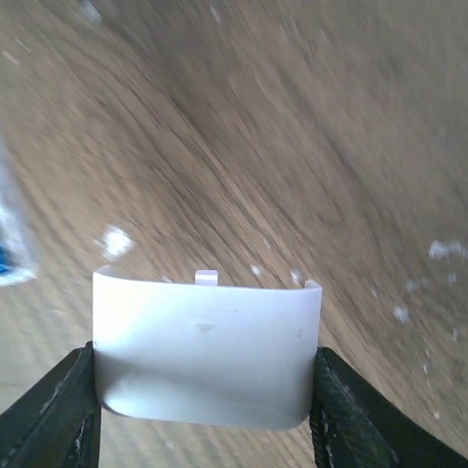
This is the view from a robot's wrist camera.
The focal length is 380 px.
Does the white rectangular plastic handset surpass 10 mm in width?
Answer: yes
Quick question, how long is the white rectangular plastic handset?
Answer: about 52 mm
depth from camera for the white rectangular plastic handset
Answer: about 86 mm
